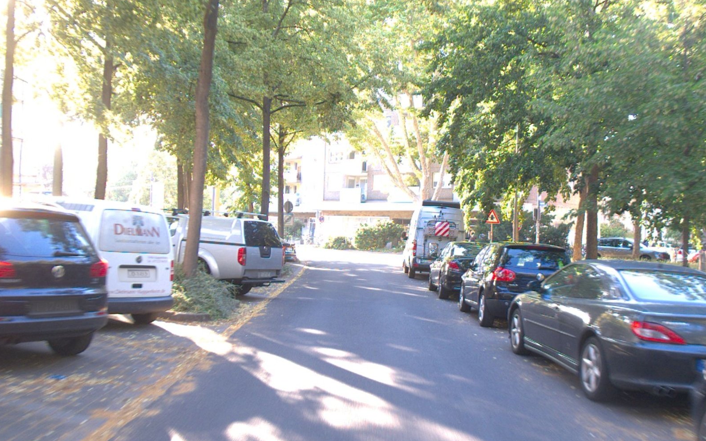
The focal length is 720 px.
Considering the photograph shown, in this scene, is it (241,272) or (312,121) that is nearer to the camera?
(241,272)

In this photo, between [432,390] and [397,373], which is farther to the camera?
[397,373]

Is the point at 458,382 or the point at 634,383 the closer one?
the point at 634,383

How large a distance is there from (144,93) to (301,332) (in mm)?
14387

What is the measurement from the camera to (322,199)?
249ft

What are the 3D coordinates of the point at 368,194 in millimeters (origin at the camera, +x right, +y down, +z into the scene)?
(1508, -2419, 70928)

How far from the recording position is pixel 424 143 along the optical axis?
5422 centimetres

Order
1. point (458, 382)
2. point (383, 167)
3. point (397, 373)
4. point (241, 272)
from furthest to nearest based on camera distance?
point (383, 167) > point (241, 272) > point (397, 373) > point (458, 382)

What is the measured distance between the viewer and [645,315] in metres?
6.27

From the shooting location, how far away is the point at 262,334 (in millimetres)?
10848

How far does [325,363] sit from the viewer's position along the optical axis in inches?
332

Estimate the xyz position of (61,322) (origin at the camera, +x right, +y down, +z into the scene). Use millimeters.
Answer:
(-2953, 989, 7367)

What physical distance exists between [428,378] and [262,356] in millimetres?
2293

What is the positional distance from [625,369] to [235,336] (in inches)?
230

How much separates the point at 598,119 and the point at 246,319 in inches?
278

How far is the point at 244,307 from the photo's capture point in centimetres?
1464

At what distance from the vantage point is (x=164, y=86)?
20.3 m

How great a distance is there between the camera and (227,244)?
52.3 feet

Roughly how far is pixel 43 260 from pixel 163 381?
1666mm

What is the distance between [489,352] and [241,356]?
10.6 feet

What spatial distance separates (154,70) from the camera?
19.8 meters

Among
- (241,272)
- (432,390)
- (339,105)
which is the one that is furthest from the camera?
(339,105)

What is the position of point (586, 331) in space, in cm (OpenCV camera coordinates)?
(238, 108, 724)
